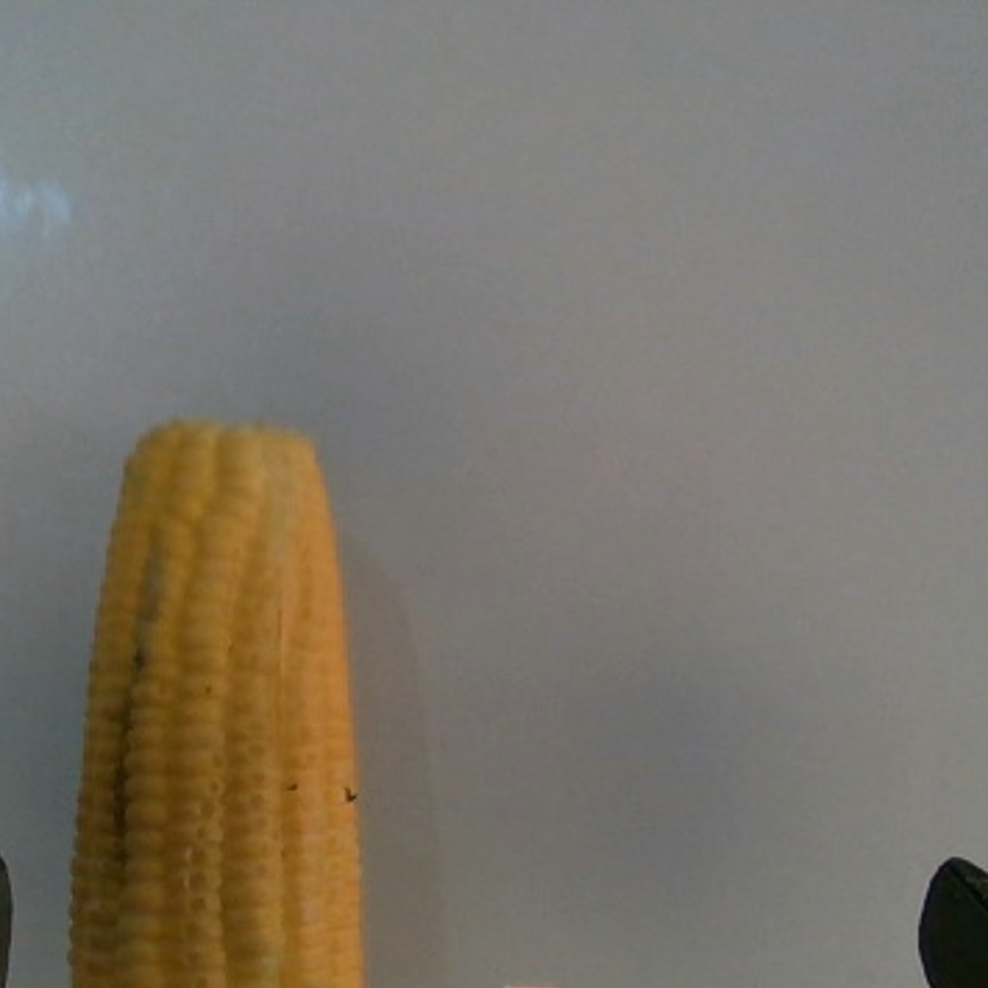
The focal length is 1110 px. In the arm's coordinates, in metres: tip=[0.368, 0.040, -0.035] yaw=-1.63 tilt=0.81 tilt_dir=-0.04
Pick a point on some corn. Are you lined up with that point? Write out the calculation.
Corn: pixel (212, 911)
Where the gripper would land if lowered vertically: (419, 936)
Error right in the picture ≈ -0.032 m
Error up in the picture ≈ 0.001 m
Picture right, in the arm's axes = (cos(yaw), sin(yaw)) = (cos(-1.63), sin(-1.63)) = (-0.059, -0.998)
Picture up, in the arm's axes = (-sin(yaw), cos(yaw)) = (0.998, -0.059)
Move = error right × picture right + error up × picture up = -0.032 × (-0.059, -0.998) + 0.001 × (0.998, -0.059) = (0.003, 0.032) m
Goal = tip + move = (0.368, 0.040) + (0.003, 0.032) = (0.371, 0.072) m
Length of the move = √(0.003² + 0.032²) = 0.032 m
Lined up (within 0.02 m)? 0.032 ≥ 0.02, so no
